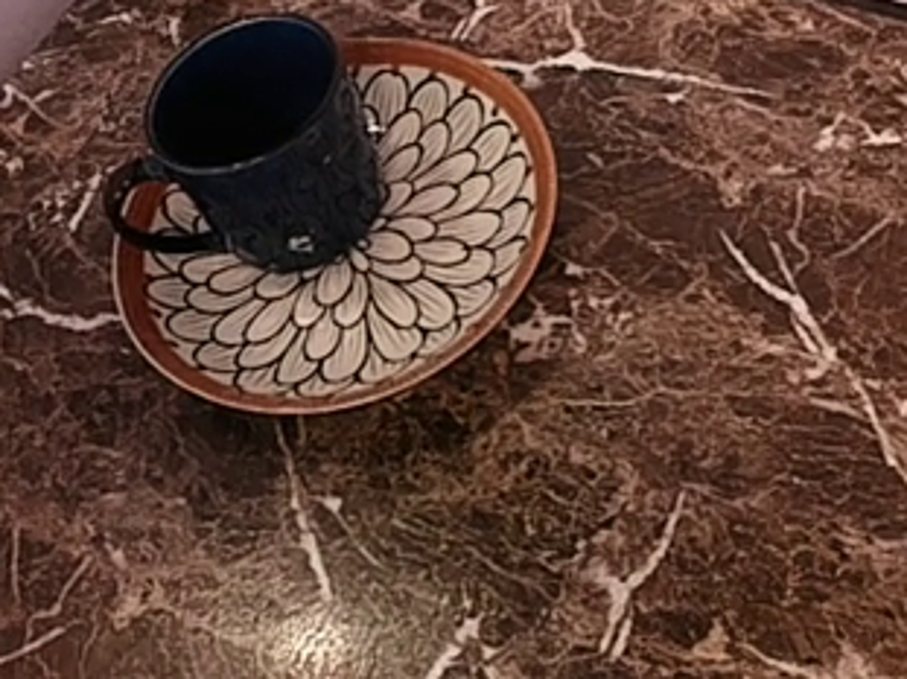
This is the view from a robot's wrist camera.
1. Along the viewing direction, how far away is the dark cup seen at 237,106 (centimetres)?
roughly 43.8 cm
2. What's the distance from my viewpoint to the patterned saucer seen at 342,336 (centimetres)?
roughly 43.1 cm
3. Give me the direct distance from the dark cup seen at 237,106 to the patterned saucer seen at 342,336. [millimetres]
roughly 116 mm
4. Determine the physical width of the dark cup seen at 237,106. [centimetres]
roughly 9.4 cm
